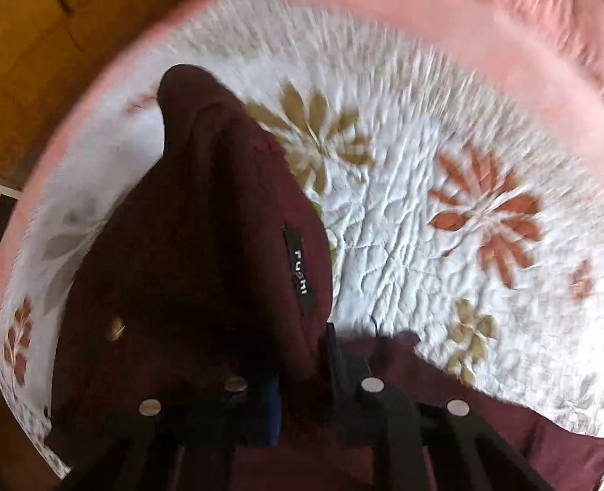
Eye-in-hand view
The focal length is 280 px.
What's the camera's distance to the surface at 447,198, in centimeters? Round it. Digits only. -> 25
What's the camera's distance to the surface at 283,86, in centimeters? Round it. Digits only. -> 27
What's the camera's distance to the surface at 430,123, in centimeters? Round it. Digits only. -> 27
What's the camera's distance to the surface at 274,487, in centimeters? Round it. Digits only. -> 16
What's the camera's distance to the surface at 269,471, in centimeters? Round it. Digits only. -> 16
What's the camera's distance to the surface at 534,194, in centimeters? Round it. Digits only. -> 26
